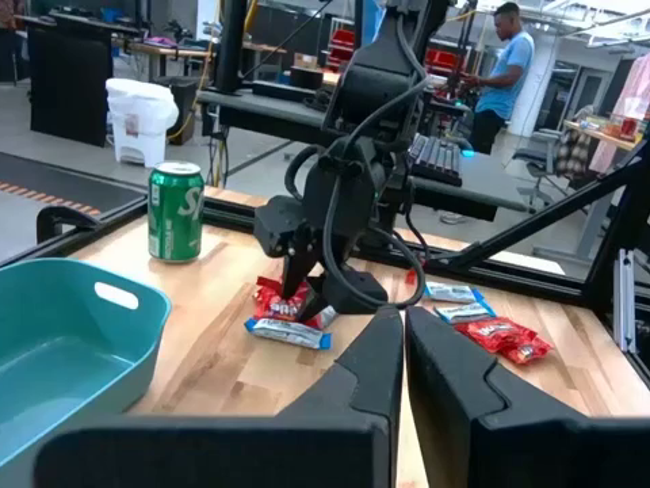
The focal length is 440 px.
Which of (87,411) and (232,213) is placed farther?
(232,213)

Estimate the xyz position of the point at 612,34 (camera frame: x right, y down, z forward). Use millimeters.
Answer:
(2629, -1916, 3771)

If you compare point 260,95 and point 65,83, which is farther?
point 65,83

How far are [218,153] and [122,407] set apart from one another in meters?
0.98

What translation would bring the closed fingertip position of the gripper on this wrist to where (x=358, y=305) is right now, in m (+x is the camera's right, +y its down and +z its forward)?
(0.012, 0.038, 0.308)

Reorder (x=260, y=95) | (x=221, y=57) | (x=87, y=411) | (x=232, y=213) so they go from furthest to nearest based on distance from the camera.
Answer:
(x=260, y=95), (x=221, y=57), (x=232, y=213), (x=87, y=411)

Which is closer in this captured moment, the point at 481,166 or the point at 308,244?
the point at 308,244

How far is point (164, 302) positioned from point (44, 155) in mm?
3842

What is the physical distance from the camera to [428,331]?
88 mm

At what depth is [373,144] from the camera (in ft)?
1.25

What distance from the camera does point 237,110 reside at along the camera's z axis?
1073 mm

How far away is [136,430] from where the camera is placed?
3.6 centimetres

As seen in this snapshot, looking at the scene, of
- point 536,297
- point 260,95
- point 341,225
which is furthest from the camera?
point 260,95

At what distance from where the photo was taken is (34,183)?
304.5cm

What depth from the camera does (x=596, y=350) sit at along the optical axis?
544mm

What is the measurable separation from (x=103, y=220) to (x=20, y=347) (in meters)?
0.27

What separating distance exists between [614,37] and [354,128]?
15.161 ft

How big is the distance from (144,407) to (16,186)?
3.19 m

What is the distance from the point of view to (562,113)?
408.9 centimetres

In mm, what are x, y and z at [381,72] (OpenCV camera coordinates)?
(52, -155, 394)

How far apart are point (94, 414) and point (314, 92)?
1.05 metres

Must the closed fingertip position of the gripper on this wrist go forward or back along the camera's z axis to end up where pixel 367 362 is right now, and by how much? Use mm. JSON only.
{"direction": "back", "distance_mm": 34}

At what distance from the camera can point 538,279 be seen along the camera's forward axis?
695mm

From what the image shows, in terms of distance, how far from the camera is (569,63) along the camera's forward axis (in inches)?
155.67

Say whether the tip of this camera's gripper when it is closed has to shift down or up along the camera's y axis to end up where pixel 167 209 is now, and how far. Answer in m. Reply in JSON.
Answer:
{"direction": "up", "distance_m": 0.062}

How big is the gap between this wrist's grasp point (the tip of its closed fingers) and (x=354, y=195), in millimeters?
261

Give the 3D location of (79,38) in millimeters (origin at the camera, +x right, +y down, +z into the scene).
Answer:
(-1966, -1651, 3706)
